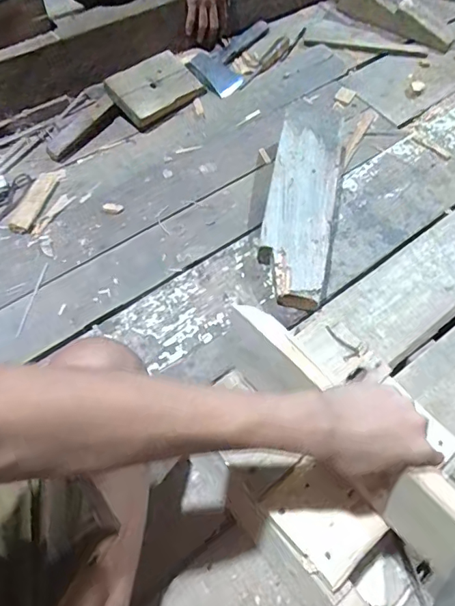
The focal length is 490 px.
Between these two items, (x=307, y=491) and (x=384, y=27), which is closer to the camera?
(x=307, y=491)

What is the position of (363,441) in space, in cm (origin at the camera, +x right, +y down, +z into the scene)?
(10.4, 10.6, 37.4)

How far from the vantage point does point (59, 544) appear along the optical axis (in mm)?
400

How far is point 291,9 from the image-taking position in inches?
45.97

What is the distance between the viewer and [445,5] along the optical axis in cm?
123.1

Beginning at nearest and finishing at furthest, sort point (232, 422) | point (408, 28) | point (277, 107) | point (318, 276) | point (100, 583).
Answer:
point (232, 422), point (100, 583), point (318, 276), point (277, 107), point (408, 28)

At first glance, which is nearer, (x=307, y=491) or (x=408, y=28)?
(x=307, y=491)

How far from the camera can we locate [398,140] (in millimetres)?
964

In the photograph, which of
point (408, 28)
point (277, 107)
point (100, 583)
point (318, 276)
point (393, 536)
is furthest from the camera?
point (408, 28)

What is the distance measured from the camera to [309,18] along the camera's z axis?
1145 millimetres

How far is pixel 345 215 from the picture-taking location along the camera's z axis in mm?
848

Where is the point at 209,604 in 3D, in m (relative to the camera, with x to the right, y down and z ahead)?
(-0.020, 0.335, 0.539)

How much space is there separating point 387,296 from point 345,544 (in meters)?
0.42

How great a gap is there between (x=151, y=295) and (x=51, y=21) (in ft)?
1.80

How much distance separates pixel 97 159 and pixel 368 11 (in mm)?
744

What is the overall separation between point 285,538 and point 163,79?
83.5cm

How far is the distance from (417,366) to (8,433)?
0.60 m

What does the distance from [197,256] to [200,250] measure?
0.01m

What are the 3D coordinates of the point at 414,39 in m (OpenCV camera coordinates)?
(0.432, -0.610, 1.124)

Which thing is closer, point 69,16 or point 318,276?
point 318,276

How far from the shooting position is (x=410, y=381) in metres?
0.71

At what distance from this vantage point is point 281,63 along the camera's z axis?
104.7 cm

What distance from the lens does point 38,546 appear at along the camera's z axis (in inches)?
15.58
